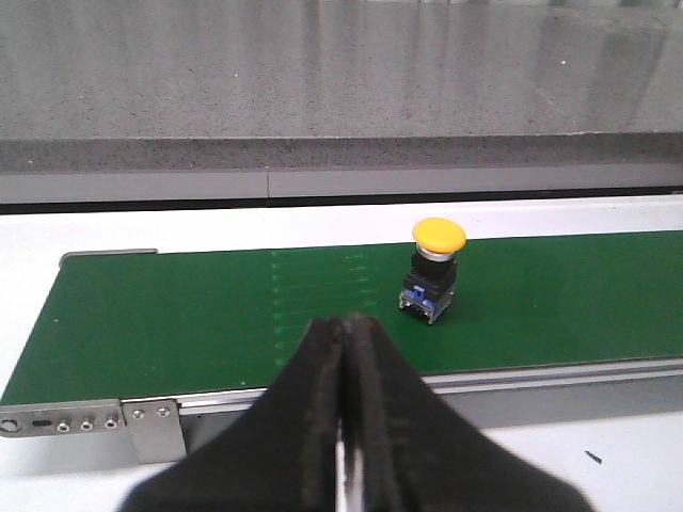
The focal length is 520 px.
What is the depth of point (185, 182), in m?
0.61
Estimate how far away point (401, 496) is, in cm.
6.2
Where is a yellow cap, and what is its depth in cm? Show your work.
Location: (440, 235)
Edge pixels: (413, 235), (464, 235)
Size in the image = 464 - 413 = 51 px
Real size ≈ 3.5 cm
Distance = focal length * real size / size in the image = 520 * 3.5 / 51 = 35.7 cm
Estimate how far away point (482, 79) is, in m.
0.75
